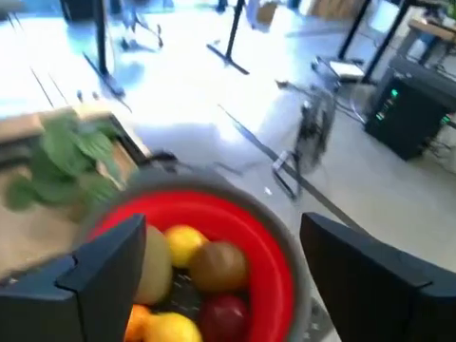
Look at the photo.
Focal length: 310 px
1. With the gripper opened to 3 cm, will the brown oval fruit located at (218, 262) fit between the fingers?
no
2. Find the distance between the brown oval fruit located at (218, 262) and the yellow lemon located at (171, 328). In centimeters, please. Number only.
6.7
